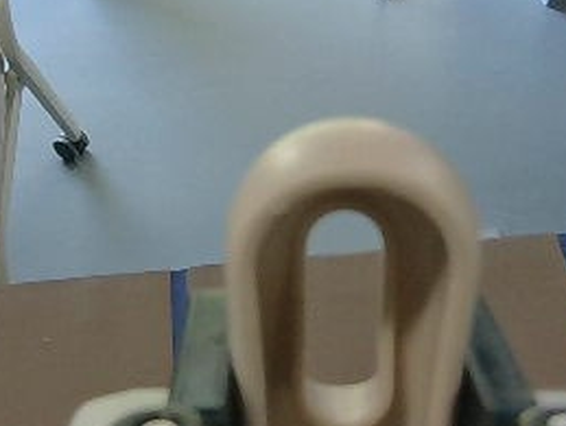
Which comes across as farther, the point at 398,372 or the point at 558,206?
the point at 558,206

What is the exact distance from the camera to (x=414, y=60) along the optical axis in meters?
2.00

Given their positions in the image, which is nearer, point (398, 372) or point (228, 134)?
point (398, 372)

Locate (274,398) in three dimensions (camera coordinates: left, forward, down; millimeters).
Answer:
(1, 150, 27)

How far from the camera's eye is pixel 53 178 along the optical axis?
5.892ft

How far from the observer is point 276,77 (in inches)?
77.71

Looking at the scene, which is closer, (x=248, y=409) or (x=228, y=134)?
(x=248, y=409)

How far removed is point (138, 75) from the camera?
1.99m

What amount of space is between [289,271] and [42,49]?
2013mm

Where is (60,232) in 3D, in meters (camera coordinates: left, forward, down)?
(0.377, 1.711, 0.033)

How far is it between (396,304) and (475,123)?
1.77 metres

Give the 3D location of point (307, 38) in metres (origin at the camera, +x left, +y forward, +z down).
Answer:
(-0.050, 2.053, -0.359)

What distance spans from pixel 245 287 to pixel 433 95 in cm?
183.7

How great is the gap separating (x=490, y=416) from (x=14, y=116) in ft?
4.15

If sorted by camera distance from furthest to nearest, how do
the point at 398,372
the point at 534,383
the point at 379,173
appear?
the point at 534,383 > the point at 398,372 > the point at 379,173

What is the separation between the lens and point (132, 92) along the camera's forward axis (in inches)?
76.89

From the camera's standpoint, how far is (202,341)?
0.462 feet

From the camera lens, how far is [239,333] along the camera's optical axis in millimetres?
130

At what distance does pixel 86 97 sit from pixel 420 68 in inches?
25.84

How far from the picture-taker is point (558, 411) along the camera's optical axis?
0.12 metres

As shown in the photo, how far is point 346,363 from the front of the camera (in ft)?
1.91

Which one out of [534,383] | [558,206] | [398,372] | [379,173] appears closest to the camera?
[379,173]

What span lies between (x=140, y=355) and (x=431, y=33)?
157.4cm
